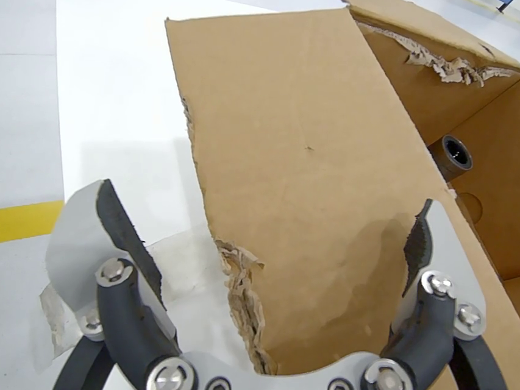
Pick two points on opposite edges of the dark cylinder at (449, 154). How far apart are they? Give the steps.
Real size ≈ 4.7 cm
Edge pixels: (440, 138), (461, 174)
Apparent size = √((461 - 440)² + (174 - 138)²) = 42 px
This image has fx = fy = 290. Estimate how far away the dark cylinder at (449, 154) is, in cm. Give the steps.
Distance = focal length × real size / apparent size = 290 × 4.7 / 42 = 32.5 cm
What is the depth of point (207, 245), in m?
0.247
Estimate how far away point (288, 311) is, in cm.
10.8
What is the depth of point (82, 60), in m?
0.279
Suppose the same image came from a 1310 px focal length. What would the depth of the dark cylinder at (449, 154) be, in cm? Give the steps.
Distance = focal length × real size / apparent size = 1310 × 4.7 / 42 = 146.6 cm
